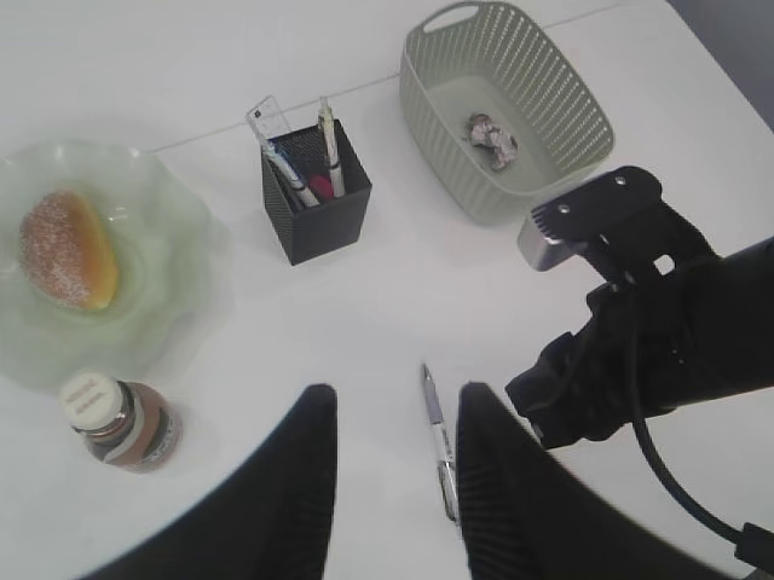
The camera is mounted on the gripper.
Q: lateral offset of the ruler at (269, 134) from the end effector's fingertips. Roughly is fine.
left: 102 millimeters
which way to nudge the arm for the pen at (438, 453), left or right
right
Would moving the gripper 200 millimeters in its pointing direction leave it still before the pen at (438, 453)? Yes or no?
yes
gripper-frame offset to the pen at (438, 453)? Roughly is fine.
right: 39 millimeters, down: 264 millimeters, forward: 328 millimeters
